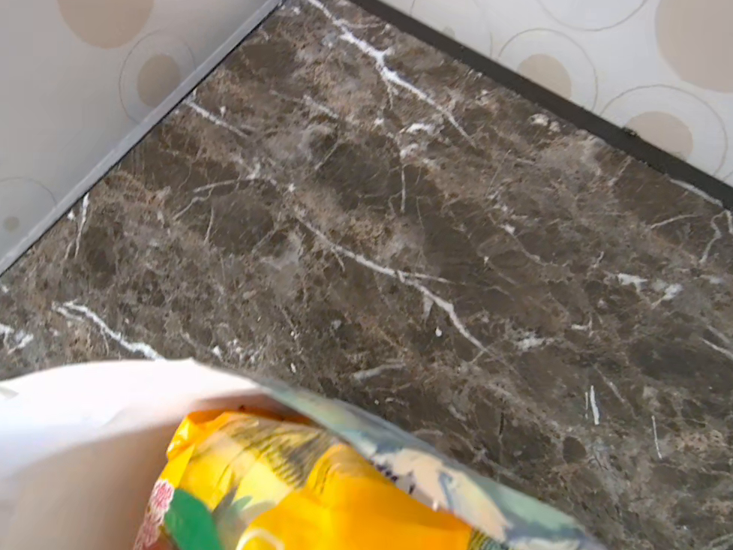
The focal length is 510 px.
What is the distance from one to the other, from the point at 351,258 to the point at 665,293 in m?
0.243

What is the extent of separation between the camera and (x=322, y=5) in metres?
0.578

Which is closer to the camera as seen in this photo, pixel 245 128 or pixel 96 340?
pixel 96 340

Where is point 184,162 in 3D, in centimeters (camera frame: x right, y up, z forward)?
(-18.9, 10.7, 50.4)

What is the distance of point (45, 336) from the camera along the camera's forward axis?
0.433 meters

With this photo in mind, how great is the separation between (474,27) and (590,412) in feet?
1.198

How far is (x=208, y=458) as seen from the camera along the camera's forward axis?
0.619 feet

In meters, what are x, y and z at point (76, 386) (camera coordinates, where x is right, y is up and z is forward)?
(-0.102, -0.037, 0.162)

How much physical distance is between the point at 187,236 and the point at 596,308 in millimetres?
357

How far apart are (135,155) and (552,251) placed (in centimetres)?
41.4

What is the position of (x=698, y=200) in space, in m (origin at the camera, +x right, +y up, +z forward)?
(0.261, 0.053, 0.452)

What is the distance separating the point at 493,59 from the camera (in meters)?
0.552

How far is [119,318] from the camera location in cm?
43.7

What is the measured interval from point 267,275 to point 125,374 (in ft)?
0.925

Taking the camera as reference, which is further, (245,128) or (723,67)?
(245,128)

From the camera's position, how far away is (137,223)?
0.479 m

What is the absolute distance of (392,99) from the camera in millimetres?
518

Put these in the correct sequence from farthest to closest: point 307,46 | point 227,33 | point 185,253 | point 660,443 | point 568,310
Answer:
point 227,33 → point 307,46 → point 185,253 → point 568,310 → point 660,443

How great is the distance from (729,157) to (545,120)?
14.4 centimetres

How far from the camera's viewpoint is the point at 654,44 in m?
0.445

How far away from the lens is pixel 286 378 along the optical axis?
0.406 meters

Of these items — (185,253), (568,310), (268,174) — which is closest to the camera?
(568,310)

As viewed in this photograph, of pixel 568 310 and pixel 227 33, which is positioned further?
pixel 227 33
